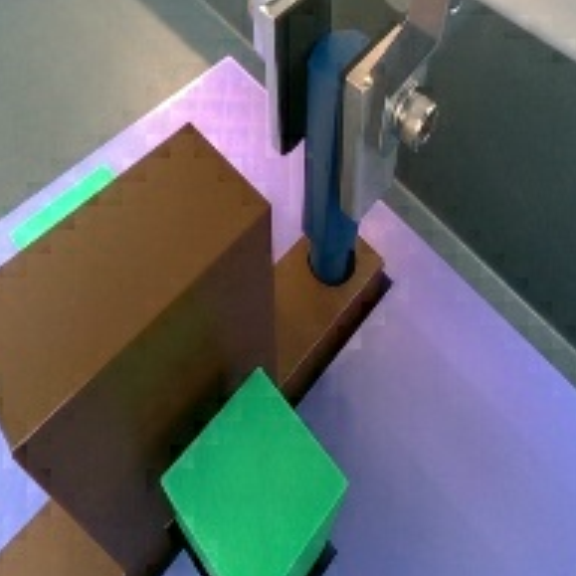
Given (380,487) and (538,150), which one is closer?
(380,487)

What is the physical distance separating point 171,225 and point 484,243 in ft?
0.710

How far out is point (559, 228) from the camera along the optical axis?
23.2cm

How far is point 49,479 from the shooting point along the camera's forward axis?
8.4 cm

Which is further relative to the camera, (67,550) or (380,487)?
(380,487)

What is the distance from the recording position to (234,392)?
0.123 m

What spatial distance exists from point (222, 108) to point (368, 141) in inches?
5.17

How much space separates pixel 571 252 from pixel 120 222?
225mm

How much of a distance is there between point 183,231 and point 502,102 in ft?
0.660

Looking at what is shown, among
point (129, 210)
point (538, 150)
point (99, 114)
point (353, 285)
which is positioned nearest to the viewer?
point (129, 210)

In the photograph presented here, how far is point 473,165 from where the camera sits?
25.3 centimetres

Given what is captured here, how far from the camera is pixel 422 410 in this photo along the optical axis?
17.1 cm

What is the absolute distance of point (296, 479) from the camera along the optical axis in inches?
4.16

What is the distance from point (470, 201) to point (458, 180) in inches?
0.44

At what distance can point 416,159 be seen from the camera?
0.276m

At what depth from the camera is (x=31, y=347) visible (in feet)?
0.267

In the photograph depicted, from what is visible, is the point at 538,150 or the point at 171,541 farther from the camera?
the point at 538,150

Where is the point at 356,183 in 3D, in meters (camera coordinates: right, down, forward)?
(0.019, -0.022, 0.130)

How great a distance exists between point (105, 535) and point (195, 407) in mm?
29

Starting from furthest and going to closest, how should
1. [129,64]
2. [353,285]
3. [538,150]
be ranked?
[129,64], [538,150], [353,285]

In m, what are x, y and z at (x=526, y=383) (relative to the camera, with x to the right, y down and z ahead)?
(0.092, 0.028, 0.177)

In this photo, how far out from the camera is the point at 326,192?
0.493ft

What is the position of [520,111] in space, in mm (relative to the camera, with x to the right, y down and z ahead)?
(118, -67, 228)
